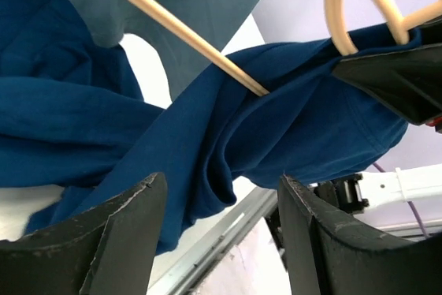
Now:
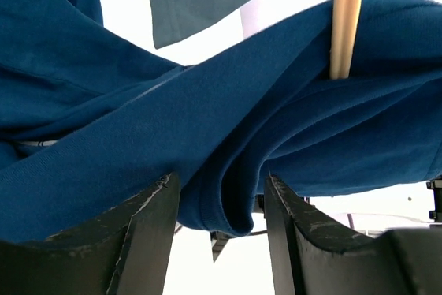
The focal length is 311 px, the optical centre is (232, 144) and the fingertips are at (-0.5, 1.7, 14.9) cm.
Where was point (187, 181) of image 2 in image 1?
[183, 182]
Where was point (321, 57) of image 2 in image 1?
[240, 86]
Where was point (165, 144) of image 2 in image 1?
[164, 160]
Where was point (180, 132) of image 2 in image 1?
[170, 149]
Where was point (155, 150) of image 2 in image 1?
[159, 164]
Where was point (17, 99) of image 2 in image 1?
[90, 159]
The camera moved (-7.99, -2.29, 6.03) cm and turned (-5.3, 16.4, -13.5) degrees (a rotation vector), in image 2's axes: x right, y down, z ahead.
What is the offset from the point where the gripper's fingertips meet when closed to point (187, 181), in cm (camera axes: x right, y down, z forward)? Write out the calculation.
In image 1: (183, 182)
Lens distortion: small
Corrected for the turn = (183, 182) rotated by (5.3, -16.4, 13.5) degrees = (81, 131)
Disparity in x = 81 - 187 = -106 px
Pixels from centre = 81 - 232 = -151 px
Depth = (focal length · move right - pixels from centre · move ahead) / disparity = (311 · (-7.99) - (-151) · 6.03) / (-106) = (-2484.89 - (-910.53)) / (-106) = -1574.36 / (-106) = 14.9 cm
Right of the camera = (x - centre x) · depth / focal length = (187 - 232) · 14.9 / 311 = -2.2 cm
Down from the camera = (y - centre y) · depth / focal length = (181 - 144) · 14.9 / 311 = 1.8 cm
From the fingertips = (right, down, depth) - fingertips = (-2.2, 1.8, 14.9) - (-0.5, 1.7, 14.9) = (-1.7, 0.1, 0.0) cm
Would the fingertips close on that exact spot? yes
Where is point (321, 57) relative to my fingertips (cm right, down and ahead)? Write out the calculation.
In image 1: (240, 86)
Lens distortion: small
Corrected for the turn = (240, 86) rotated by (5.3, -16.4, 13.5) degrees = (167, 46)
Disparity in x = 167 - 321 = -154 px
Pixels from centre = 167 - 232 = -65 px
Depth = (focal length · move right - pixels from centre · move ahead) / disparity = (311 · (-7.99) - (-65) · 6.03) / (-154) = (-2484.89 - (-391.95)) / (-154) = -2092.94 / (-154) = 13.6 cm
Right of the camera = (x - centre x) · depth / focal length = (321 - 232) · 13.6 / 311 = 3.9 cm
Down from the camera = (y - centre y) · depth / focal length = (57 - 144) · 13.6 / 311 = -3.8 cm
From the fingertips = (right, down, depth) - fingertips = (3.9, -3.8, 13.6) - (-0.5, 1.7, 14.9) = (4.4, -5.5, -1.3) cm
Would the fingertips close on that exact spot? no
